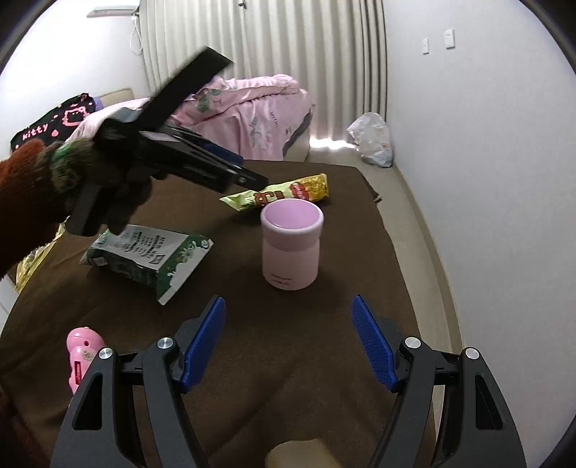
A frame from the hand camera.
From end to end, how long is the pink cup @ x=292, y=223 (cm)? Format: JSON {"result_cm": 7.9}
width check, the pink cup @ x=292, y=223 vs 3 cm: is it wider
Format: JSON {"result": true}
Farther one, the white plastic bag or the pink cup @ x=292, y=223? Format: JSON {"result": "white plastic bag"}
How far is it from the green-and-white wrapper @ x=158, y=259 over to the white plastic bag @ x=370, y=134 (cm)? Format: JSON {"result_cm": 176.0}
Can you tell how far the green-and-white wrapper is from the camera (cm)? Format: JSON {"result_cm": 17.7}
